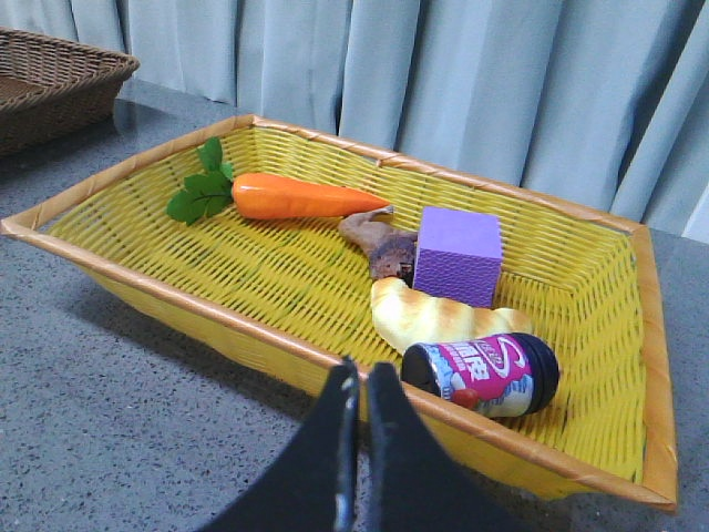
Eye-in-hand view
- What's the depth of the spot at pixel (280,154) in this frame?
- Maybe 543 mm.
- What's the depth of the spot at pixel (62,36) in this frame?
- Maybe 811 mm.
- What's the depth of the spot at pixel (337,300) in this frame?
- Maybe 414 mm.
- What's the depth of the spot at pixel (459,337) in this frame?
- Maybe 342 mm.
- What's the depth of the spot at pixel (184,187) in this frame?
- Maybe 464 mm.
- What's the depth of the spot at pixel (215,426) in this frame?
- Maybe 311 mm.
